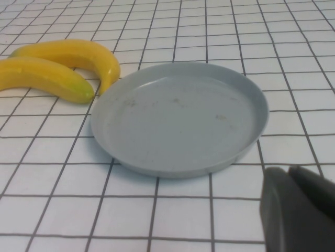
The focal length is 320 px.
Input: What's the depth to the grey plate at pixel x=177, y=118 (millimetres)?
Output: 357 mm.
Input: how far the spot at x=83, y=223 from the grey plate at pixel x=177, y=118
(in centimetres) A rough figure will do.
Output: 15 cm.
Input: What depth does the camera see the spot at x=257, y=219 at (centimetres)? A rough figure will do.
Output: 26 cm.
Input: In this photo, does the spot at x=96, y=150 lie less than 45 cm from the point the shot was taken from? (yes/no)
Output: Yes.
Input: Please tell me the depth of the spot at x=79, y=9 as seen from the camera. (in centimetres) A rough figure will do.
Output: 65 cm.
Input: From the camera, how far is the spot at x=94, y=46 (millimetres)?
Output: 435 mm.
